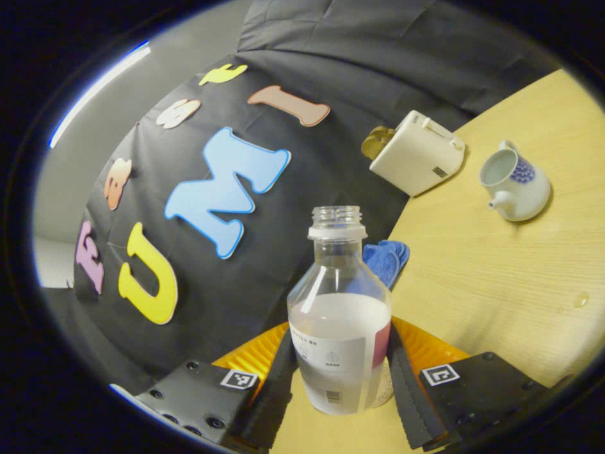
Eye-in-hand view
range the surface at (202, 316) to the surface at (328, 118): 0.830 m
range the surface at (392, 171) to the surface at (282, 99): 0.508 m
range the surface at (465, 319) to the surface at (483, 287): 0.049 m
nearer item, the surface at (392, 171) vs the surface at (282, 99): the surface at (392, 171)
